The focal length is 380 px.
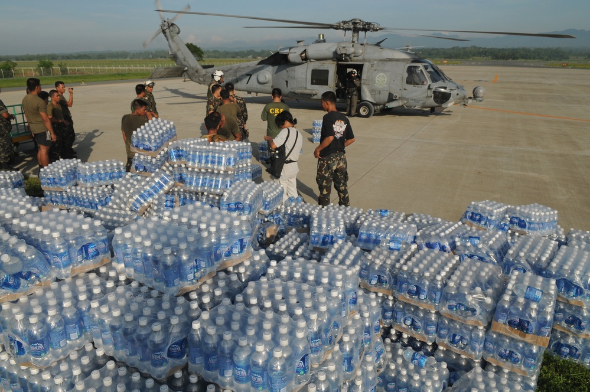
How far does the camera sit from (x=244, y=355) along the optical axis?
2.57 meters

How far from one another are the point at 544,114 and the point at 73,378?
23281 millimetres

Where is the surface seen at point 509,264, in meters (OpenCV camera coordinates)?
(2.63, 0.85, 4.68)

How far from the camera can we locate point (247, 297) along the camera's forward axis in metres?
3.16

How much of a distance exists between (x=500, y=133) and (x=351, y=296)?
14.7 m

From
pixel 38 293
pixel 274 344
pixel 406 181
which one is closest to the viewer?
pixel 274 344

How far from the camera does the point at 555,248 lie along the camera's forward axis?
489 centimetres

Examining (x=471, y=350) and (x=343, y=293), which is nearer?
(x=343, y=293)

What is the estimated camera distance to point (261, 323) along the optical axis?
9.25ft

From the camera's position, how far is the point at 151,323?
2963 millimetres

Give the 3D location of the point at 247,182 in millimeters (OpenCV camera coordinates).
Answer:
(-774, -218, 6246)

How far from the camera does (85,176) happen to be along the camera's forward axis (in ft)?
22.7

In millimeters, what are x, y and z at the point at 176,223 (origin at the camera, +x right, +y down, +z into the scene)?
(-1277, 295, 4102)

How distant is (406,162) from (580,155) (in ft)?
19.5

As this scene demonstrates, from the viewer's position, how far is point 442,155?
40.1 ft

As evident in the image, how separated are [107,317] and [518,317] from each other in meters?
3.75

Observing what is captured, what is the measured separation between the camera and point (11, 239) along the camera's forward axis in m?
3.44

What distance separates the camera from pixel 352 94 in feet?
57.4

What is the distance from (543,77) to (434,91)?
125ft

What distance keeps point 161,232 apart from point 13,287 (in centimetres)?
127

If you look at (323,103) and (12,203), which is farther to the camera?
(323,103)

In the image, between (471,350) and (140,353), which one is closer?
(140,353)

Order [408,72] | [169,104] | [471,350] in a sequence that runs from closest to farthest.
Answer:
1. [471,350]
2. [408,72]
3. [169,104]
